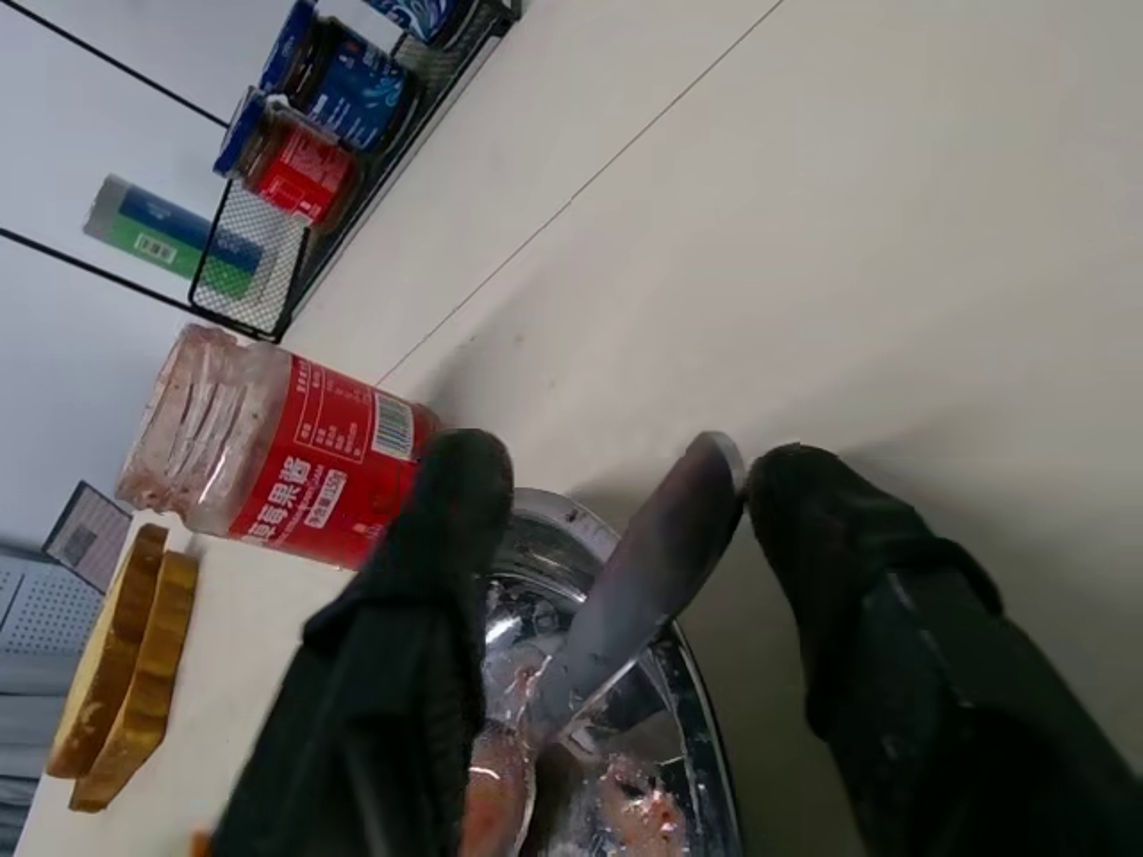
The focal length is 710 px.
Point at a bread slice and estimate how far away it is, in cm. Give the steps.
Position in the image: (104, 670)
Endpoints: (66, 777), (157, 527)
Size in pixels = sqrt((157 - 66)^2 + (777 - 527)^2) = 266 px
Real size: about 16.5 cm
Depth = focal length * real size / size in pixels = 710 * 16.5 / 266 = 44.0 cm
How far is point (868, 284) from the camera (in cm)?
12.6
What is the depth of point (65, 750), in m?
0.404
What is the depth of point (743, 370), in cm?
14.2
